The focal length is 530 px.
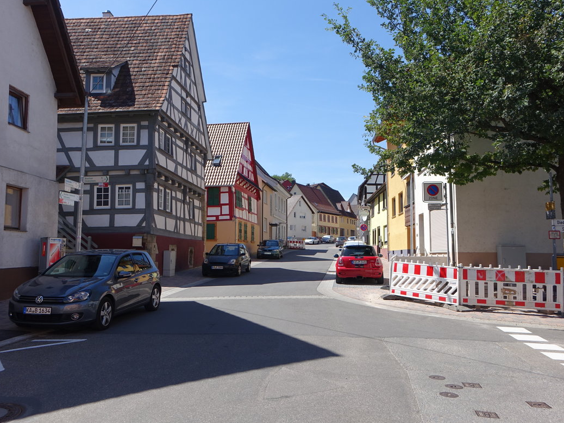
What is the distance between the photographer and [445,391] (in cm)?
580

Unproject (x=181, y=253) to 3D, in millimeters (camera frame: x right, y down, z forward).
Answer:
(-5054, 2106, 26821)

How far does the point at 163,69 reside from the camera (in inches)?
938

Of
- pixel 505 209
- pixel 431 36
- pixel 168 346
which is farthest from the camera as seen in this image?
pixel 505 209

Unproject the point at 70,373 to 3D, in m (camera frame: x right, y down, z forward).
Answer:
(-2.56, 1.97, 6.43)

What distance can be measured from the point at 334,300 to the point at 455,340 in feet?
19.7

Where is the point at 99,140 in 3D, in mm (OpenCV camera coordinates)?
(-7887, -3078, 22842)

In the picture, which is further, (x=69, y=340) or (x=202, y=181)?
(x=202, y=181)

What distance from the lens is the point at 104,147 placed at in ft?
74.7

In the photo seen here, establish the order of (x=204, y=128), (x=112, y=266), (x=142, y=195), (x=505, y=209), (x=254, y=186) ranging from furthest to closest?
(x=254, y=186) → (x=204, y=128) → (x=142, y=195) → (x=505, y=209) → (x=112, y=266)

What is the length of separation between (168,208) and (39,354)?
1734cm

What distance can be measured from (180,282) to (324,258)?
22.1 m

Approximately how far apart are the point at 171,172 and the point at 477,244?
13590mm

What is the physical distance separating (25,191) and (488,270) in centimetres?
1220

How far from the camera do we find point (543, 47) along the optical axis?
12.1m

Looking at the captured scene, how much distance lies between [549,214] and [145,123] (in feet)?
51.8

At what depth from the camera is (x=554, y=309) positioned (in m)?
12.3

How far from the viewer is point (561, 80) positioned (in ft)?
39.9

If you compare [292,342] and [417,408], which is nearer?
[417,408]

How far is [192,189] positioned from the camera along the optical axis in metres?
29.1

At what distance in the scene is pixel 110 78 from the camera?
76.7 feet

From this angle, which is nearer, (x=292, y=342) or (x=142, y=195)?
(x=292, y=342)

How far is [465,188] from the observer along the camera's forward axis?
60.7 feet
